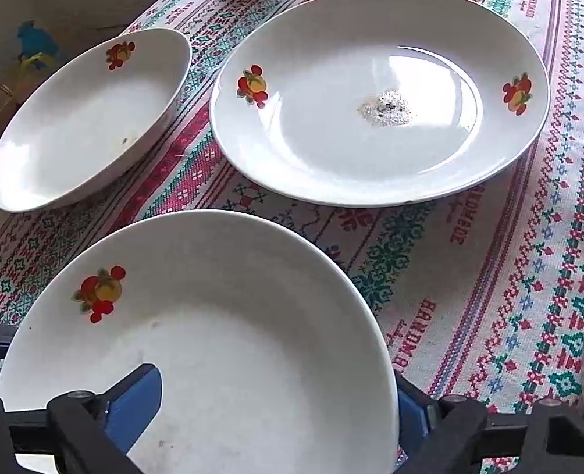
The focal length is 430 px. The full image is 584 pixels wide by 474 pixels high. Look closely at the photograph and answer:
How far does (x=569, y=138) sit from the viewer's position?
0.647ft

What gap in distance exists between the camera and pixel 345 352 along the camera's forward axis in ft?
0.445

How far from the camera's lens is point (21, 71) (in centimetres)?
108.6

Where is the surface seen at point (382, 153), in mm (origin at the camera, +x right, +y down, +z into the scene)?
(47, -44, 218)

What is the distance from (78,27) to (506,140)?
196.5 centimetres

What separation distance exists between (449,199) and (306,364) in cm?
10.5

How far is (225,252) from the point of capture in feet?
0.549

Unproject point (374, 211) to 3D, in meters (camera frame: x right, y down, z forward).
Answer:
(0.039, -0.012, 0.203)

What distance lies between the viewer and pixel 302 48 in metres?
0.264

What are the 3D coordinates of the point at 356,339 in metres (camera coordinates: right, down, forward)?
(0.020, 0.032, 0.132)

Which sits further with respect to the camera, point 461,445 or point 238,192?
point 238,192

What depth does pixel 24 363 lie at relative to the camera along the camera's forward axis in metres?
0.159

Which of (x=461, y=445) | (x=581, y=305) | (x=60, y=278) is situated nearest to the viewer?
(x=461, y=445)

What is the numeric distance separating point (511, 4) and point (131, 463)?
363 mm

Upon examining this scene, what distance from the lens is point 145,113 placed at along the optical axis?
0.292 m

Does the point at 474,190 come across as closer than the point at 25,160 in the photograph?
Yes

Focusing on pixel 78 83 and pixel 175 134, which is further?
pixel 78 83

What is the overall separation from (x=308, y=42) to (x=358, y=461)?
0.244 m

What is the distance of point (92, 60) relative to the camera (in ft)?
1.062

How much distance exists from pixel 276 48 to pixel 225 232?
15.3 cm

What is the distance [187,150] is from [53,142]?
0.139 meters

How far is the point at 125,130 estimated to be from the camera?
28.6 cm

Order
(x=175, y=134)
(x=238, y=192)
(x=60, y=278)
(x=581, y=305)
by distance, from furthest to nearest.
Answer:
(x=175, y=134)
(x=238, y=192)
(x=60, y=278)
(x=581, y=305)
